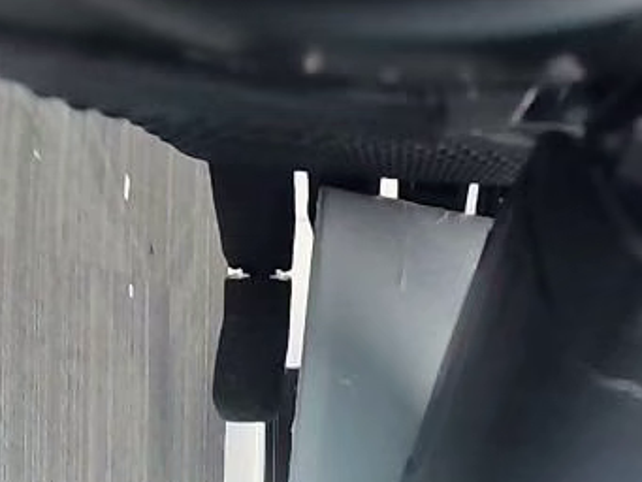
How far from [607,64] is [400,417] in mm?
68

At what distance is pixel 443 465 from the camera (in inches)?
2.51

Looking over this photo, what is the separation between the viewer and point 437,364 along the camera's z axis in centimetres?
9.6

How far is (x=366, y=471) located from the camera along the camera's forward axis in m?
0.097

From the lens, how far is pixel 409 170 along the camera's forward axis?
9.5 centimetres

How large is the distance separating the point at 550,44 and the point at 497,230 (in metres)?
0.022

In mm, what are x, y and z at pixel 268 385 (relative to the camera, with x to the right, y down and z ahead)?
(-12, 32, 130)

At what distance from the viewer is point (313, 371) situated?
0.100 meters

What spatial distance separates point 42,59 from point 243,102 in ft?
0.058

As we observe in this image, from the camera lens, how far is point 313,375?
0.100 metres

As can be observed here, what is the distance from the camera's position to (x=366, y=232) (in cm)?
10.4

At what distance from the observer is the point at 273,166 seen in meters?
0.108

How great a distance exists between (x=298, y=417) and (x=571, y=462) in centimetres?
5.8

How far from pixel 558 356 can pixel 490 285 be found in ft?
0.037

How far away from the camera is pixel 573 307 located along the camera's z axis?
0.160 ft

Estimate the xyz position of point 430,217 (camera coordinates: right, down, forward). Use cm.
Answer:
(2.0, -0.4, 10.3)

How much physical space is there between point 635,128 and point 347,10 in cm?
2.6

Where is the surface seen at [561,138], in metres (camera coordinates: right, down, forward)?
(0.023, -0.010, 0.052)
